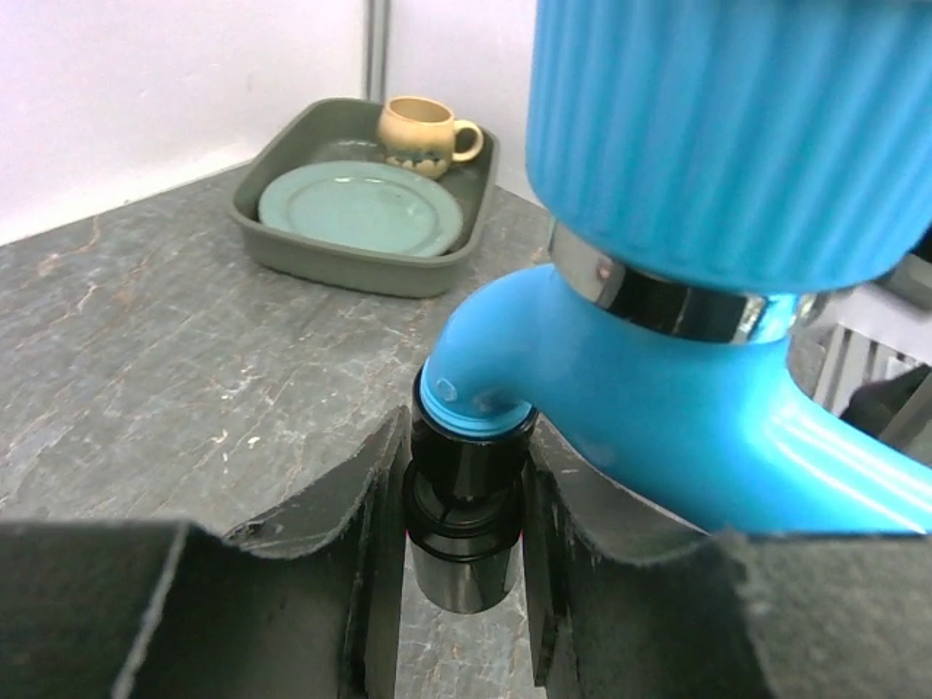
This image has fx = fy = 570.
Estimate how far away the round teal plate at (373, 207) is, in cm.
63.0
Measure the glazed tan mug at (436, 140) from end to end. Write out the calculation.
Actual size ≈ 13.7 cm
Endpoints: (378, 121), (476, 154)
Apparent size = √((476 − 378)² + (154 − 121)²) = 103 px
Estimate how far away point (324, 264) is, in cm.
54.4
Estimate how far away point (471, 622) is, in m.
0.361
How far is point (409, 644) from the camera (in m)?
0.346
